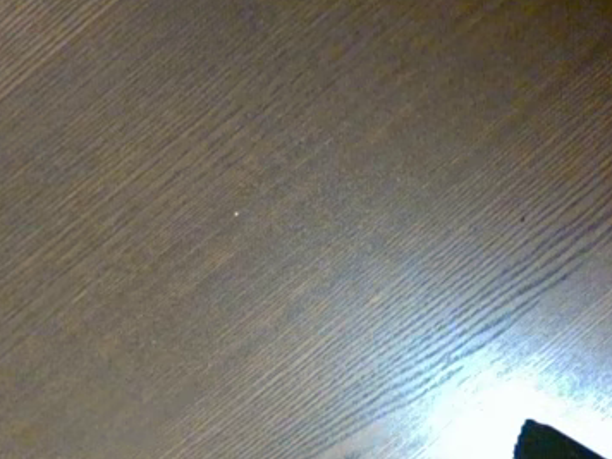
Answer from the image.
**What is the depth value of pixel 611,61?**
Roughly 35.4cm.

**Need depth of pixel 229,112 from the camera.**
Roughly 29.9cm.

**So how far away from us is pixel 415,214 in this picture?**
Roughly 32.4cm.

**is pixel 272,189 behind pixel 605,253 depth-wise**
No.

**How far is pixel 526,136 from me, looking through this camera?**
Roughly 34.1cm.

